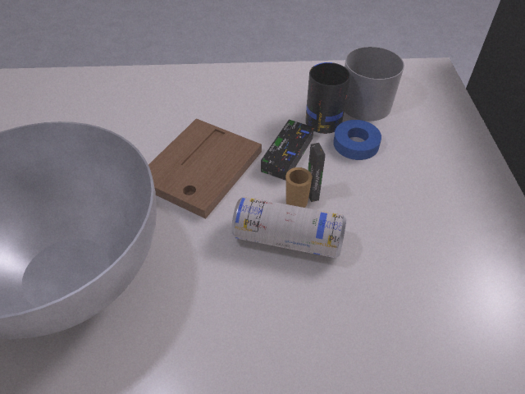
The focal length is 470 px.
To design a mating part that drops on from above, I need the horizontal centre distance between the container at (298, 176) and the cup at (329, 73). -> 17.6 cm.
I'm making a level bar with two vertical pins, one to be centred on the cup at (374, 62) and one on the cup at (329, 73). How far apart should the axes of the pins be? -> 8.5 cm.
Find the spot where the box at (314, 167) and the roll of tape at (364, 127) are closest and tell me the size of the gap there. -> 8.2 cm.
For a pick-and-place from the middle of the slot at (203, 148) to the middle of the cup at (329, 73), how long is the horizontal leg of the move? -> 20.0 cm.
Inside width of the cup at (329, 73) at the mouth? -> 5.6 cm.
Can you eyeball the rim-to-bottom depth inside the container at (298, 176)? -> 4.4 cm.
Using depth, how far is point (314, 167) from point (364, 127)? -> 16.5 cm.
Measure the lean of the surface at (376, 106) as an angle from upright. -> 2°.
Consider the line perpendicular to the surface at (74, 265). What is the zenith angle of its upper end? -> 0°.
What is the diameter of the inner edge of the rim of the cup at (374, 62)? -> 8.6 cm.
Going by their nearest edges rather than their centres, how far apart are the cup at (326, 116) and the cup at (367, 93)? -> 1.1 cm.
